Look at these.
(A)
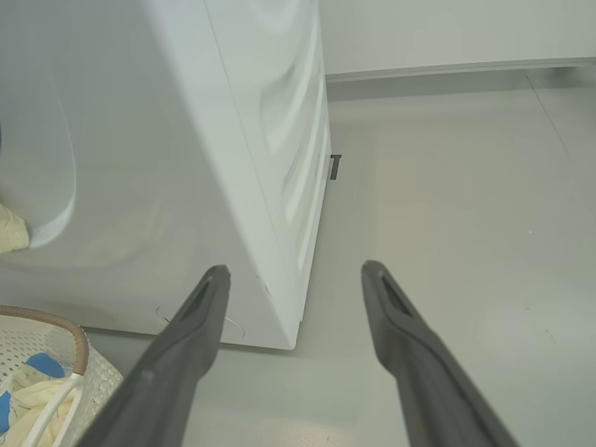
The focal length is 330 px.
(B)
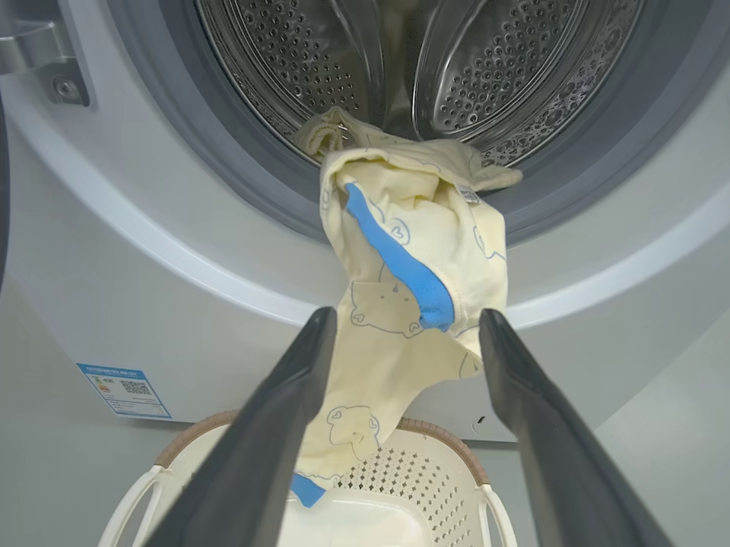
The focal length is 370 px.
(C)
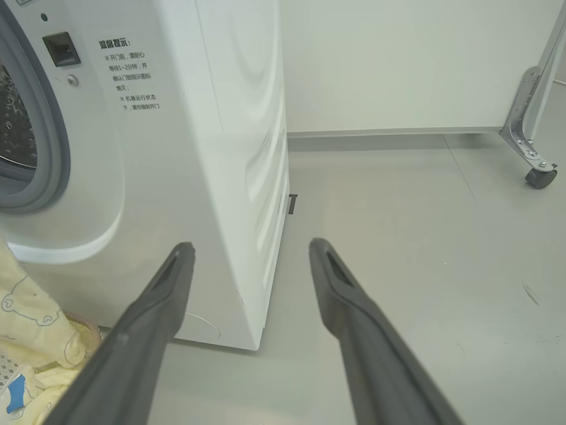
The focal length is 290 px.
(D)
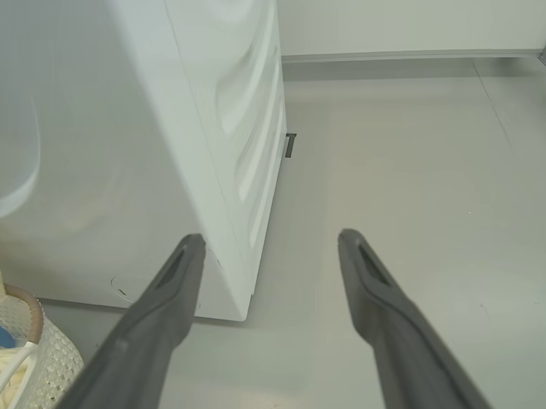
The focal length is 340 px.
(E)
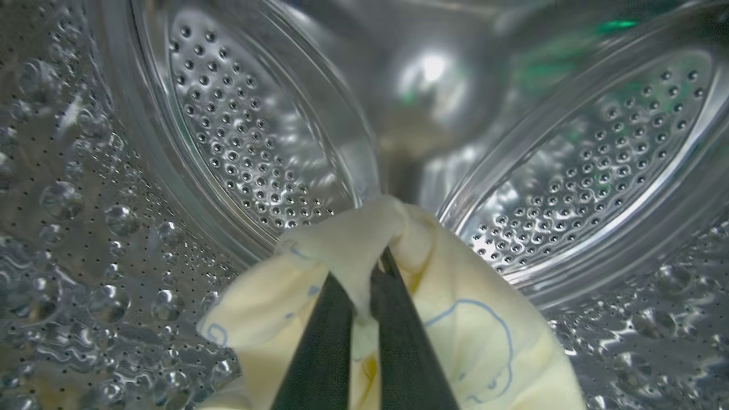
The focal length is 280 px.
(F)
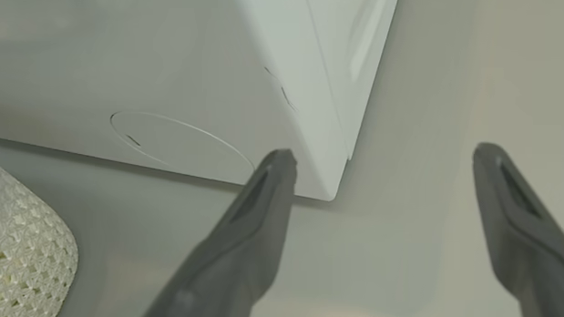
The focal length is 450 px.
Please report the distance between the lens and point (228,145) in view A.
220 mm
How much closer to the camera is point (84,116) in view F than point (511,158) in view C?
461 mm
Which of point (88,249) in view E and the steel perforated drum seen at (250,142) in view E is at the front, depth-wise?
Point (88,249) in view E
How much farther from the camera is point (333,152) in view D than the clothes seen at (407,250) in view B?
421 mm
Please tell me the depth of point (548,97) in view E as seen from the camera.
206 mm
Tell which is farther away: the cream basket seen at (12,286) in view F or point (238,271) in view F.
The cream basket seen at (12,286) in view F
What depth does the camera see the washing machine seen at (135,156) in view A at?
207 mm
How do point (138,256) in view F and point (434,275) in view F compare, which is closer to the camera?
Point (434,275) in view F
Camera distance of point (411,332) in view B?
288 mm
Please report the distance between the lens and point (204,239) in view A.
262 mm
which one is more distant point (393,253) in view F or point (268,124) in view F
Point (393,253) in view F
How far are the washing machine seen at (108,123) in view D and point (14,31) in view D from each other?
68 mm
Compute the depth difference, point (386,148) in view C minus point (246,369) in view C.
431 mm
